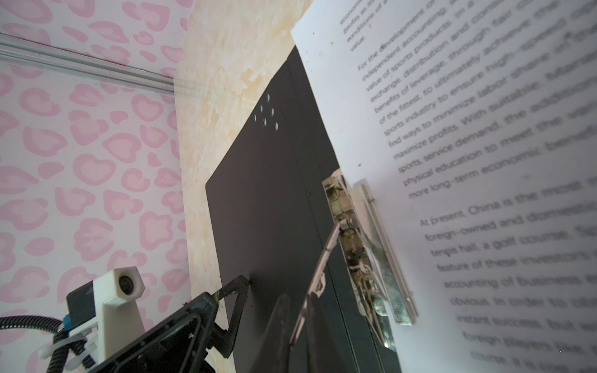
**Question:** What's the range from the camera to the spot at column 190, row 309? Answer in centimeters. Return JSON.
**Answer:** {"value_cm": 15}

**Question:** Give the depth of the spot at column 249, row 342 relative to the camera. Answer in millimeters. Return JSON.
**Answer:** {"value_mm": 246}

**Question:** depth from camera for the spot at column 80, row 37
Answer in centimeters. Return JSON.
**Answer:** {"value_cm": 44}

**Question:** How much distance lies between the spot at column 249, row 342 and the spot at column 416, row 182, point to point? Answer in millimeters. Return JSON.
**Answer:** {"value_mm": 253}

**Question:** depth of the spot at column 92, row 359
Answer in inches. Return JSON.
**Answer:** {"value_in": 7}

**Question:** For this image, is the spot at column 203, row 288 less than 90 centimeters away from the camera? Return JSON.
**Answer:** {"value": true}

